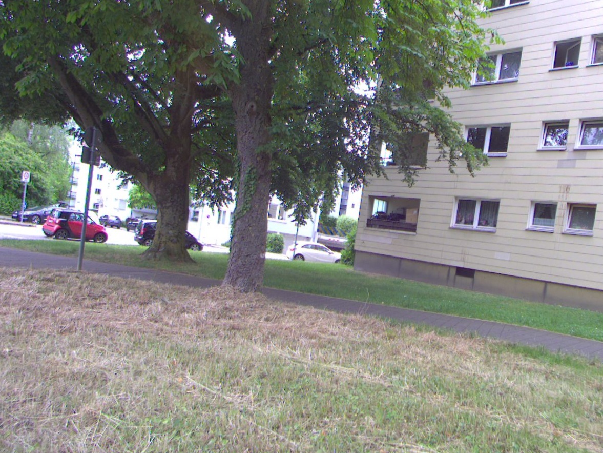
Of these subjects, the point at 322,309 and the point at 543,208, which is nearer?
the point at 322,309

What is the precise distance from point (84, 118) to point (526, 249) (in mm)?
14037

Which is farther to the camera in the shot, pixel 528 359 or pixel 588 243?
pixel 588 243

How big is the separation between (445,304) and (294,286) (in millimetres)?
3914

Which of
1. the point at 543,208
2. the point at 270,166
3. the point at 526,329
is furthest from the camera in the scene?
the point at 543,208

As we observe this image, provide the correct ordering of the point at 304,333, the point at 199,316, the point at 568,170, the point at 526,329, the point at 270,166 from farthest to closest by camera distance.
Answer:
the point at 568,170
the point at 526,329
the point at 270,166
the point at 199,316
the point at 304,333

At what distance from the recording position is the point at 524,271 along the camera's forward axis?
1642cm

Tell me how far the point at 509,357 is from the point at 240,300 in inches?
153

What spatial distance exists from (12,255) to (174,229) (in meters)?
4.17

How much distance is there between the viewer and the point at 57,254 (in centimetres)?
1609

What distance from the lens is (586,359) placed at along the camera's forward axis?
661 cm

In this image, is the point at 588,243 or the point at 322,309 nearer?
the point at 322,309

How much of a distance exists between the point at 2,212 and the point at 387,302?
1554 inches

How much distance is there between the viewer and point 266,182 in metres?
8.13

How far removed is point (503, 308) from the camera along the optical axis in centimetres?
1322

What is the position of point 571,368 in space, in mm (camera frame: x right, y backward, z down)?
(3455, -6028, 1744)

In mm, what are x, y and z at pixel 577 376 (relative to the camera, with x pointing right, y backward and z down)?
(3107, -5285, 1616)

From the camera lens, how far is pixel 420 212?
20020 mm

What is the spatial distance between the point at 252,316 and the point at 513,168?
13.5m

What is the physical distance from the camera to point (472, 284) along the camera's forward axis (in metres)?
17.9

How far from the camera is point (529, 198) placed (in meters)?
16.6

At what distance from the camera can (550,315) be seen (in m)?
12.3

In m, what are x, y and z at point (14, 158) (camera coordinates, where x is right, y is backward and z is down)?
(-22.40, -43.39, -5.05)
